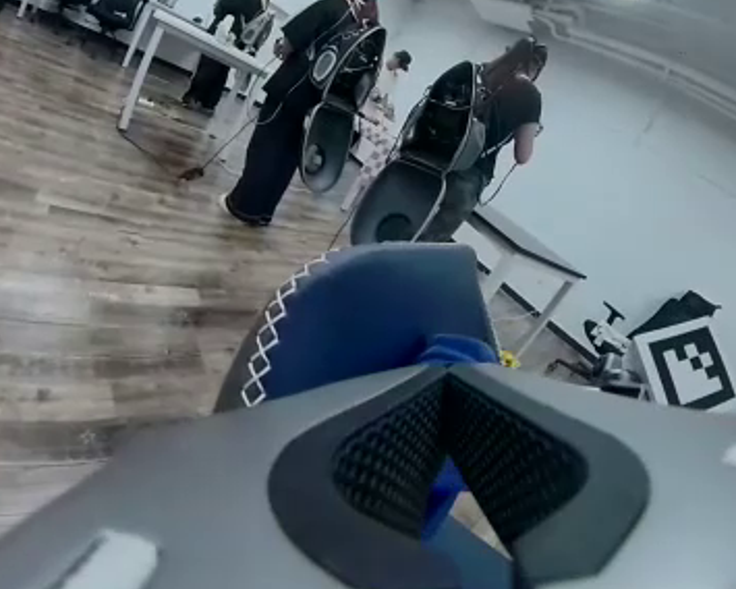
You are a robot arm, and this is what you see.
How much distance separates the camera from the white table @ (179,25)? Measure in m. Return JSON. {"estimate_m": 1.45}
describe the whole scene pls A tilted view of a room with wood-look flooring and pale walls, with a grey gripper with dark textured pads in the foreground next to a blue item. Further back, people in dark clothes stand near white-legged tables, two of them wearing open hard-shell backpacks with cables. A black and white square marker sits on the right.
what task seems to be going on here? The gripper seems to be holding or handling a blue item with white cross-stitching along its edge, though the exact task isn't clear.
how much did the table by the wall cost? Can't tell from the photo.
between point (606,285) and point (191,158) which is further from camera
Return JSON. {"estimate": "point (606,285)"}
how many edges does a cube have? 12 edges
